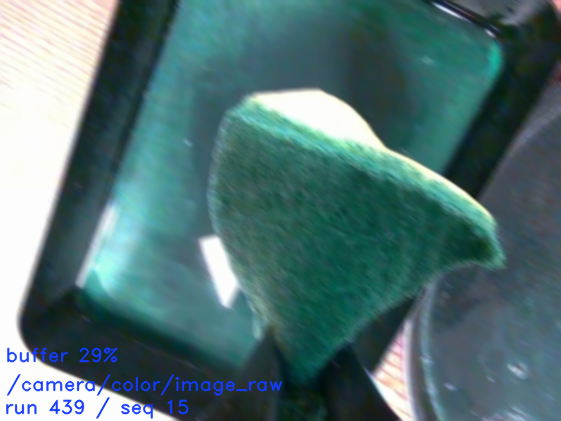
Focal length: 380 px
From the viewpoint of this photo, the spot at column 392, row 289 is 73 millimeters away.
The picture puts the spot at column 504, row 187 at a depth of 208 millimeters.
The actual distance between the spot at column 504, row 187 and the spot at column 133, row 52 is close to 215 millimeters.
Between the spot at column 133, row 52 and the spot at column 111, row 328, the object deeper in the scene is the spot at column 111, row 328.
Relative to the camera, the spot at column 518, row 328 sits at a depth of 226 millimeters.
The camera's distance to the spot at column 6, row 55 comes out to 219 millimeters.
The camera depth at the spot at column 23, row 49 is 217 millimeters.
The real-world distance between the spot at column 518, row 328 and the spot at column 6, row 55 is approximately 341 millimeters.
